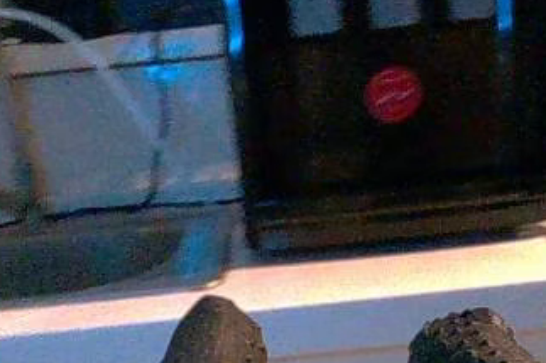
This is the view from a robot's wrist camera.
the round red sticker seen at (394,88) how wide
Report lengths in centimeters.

4.9 centimetres.

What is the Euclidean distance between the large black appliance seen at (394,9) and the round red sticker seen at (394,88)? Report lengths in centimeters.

6.2 centimetres.

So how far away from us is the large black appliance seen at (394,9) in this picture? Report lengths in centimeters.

54.7 centimetres.

